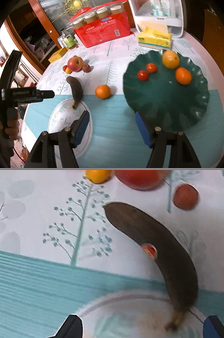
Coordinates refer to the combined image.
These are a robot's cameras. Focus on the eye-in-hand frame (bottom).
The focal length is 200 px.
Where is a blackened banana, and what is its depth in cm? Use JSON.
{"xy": [161, 258], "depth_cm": 19.5}
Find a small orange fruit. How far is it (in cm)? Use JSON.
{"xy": [98, 170], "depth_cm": 21.9}
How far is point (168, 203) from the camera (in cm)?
24.4
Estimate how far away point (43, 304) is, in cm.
19.4
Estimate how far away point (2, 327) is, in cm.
18.0
